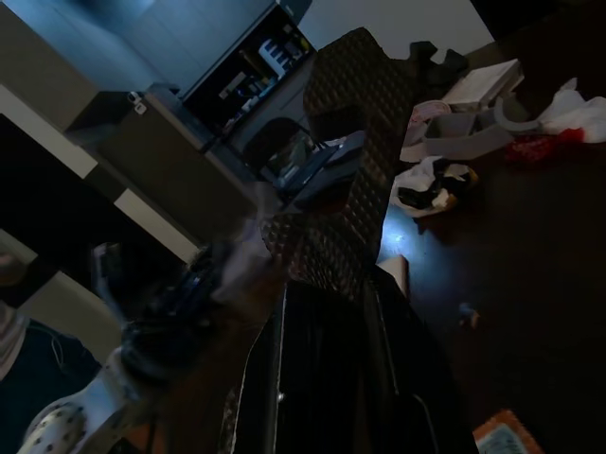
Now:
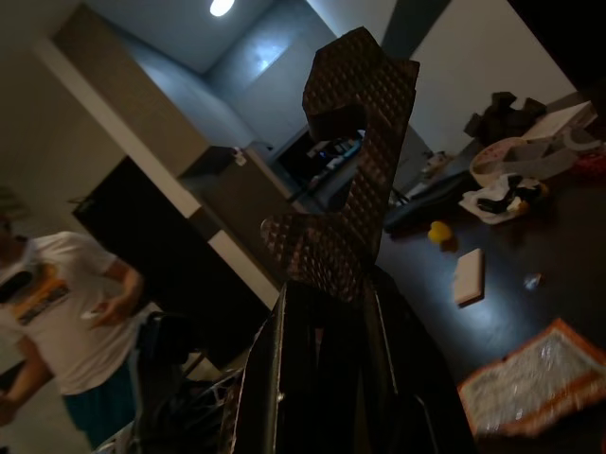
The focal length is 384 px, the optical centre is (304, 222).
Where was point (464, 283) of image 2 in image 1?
hidden
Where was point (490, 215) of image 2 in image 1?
[412, 208]
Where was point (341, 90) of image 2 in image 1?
moved
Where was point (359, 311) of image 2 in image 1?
on the gripper
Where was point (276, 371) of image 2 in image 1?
on the gripper
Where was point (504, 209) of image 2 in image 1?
[429, 204]
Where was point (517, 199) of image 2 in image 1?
[444, 192]
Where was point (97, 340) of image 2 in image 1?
out of view
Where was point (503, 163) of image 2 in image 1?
[426, 139]
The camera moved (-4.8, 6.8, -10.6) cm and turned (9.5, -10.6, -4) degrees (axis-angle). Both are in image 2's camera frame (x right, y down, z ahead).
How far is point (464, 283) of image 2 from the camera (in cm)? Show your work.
Match in image 1: hidden, so can't triangulate
Estimated depth ≈ 41.3 cm
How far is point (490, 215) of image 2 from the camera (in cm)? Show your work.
Match in image 1: (412, 208)
Lens distortion: small
With the camera's turn undone = (412, 208) rotated by (-9.5, 10.6, 4) degrees = (494, 284)
Parallax in y = 284 − 215 = 69 px
Pixels from centre = 284 − 222 = 62 px
Depth = (focal length × move down − pixels from centre × move ahead) ÷ parallax = (384 × 6.8 − 62 × (-10.6)) ÷ 69 = (2611.2 − (-657.2)) ÷ 69 = 3268.4 ÷ 69 = 47.4 cm
